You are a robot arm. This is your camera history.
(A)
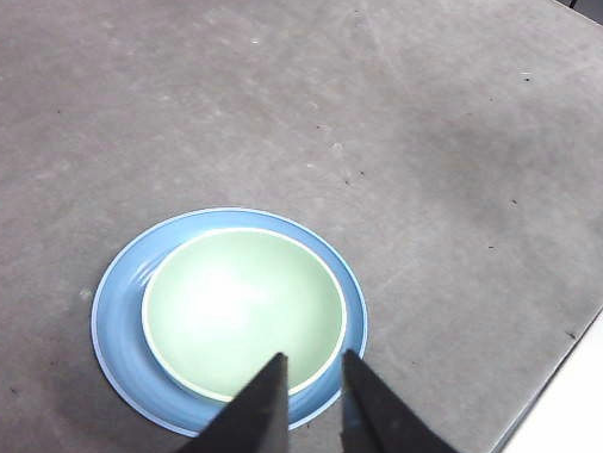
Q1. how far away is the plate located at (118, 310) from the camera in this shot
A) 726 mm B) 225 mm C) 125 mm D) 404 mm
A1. D

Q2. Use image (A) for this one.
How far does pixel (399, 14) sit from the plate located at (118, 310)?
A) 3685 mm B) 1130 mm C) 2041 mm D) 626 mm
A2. D

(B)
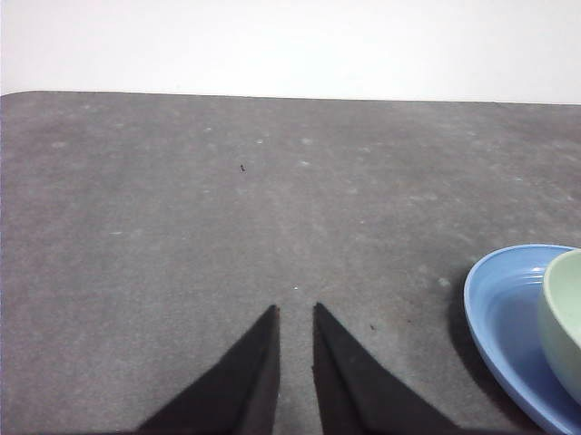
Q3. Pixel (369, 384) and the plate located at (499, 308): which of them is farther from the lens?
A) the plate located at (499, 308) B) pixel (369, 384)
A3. A

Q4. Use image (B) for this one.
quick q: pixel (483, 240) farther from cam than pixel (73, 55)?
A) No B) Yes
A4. A

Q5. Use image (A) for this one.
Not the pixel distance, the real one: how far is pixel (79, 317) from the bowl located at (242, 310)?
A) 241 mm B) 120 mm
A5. B

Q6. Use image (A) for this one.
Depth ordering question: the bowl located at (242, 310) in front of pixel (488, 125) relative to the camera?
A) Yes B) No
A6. A

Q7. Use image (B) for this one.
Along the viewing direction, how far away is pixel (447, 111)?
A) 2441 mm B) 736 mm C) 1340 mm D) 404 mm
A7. B

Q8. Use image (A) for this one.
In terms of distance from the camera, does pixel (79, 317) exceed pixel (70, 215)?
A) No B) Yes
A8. A

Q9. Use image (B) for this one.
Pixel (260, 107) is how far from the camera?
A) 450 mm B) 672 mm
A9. B

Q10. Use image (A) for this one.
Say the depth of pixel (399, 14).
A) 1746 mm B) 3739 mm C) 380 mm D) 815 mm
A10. D

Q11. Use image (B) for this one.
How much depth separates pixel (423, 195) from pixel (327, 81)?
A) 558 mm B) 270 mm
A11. B

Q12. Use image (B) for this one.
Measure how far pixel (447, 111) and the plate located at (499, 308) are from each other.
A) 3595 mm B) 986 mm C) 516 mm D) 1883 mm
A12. C

